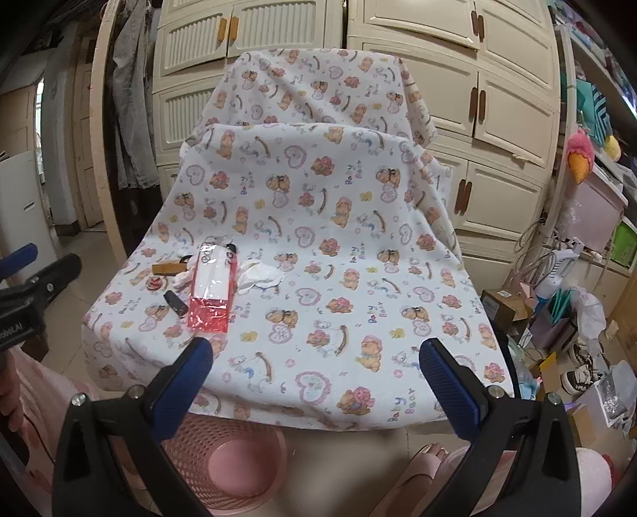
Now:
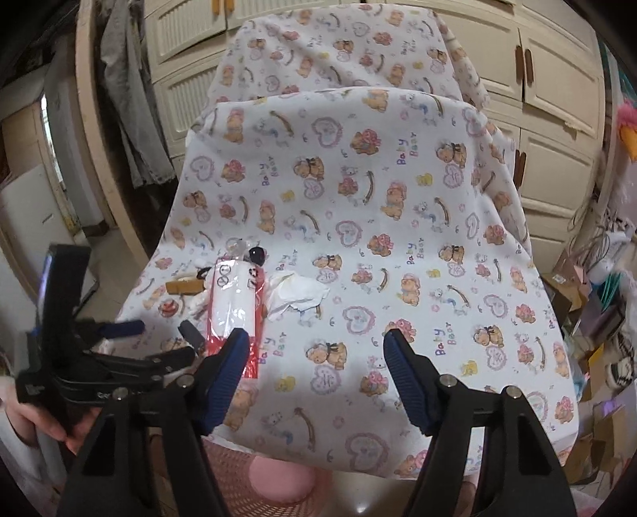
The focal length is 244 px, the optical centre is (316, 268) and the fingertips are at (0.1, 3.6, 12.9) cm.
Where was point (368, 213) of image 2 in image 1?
[320, 221]
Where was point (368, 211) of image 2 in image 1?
[321, 219]
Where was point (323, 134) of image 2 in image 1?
[292, 158]
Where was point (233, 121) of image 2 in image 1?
[225, 140]
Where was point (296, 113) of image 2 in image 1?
[273, 140]
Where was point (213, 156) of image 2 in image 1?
[206, 166]
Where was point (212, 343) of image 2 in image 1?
[193, 301]
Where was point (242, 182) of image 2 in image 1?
[225, 189]
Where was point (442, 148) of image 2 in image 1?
[381, 172]
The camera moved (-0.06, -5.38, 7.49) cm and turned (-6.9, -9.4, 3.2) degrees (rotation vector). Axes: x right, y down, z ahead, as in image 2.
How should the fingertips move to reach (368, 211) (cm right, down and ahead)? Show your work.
Match in image 1: (321, 219)
Lens distortion: too large to triangulate
Estimated depth ≈ 28.8 cm
Right of the camera ≈ 6.3 cm
Down from the camera ≈ -7.0 cm
Offset = (right, down, depth) - fingertips = (6.3, -7.0, 28.8) - (0.1, 3.6, 12.9) = (6.2, -10.6, 15.9) cm
Would the fingertips close on that exact spot? no
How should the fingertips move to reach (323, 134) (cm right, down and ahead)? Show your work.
Match in image 1: (292, 158)
Lens distortion: too large to triangulate
Estimated depth ≈ 23.9 cm
Right of the camera ≈ 0.8 cm
Down from the camera ≈ -14.7 cm
Offset = (right, down, depth) - fingertips = (0.8, -14.7, 23.9) - (0.1, 3.6, 12.9) = (0.7, -18.3, 11.0) cm
Would the fingertips close on that exact spot? no
